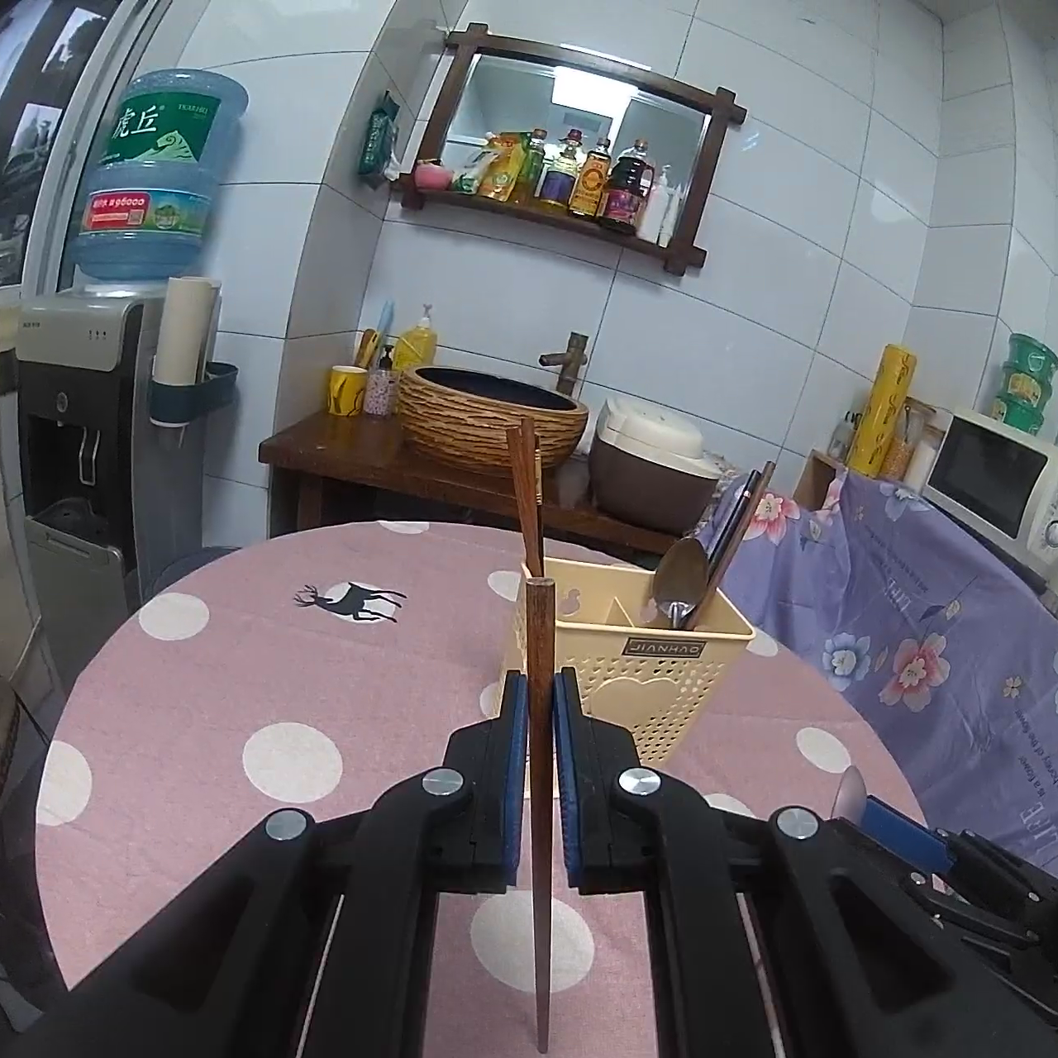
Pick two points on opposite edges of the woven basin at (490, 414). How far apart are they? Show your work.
Physical size ≈ 35.0 cm
Opposite edges: (396, 407), (578, 441)
Size in the image = √((578 - 396)² + (441 - 407)²) = 185 px
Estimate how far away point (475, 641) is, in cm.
47.9
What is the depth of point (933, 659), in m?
0.706
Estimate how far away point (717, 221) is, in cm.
104.2
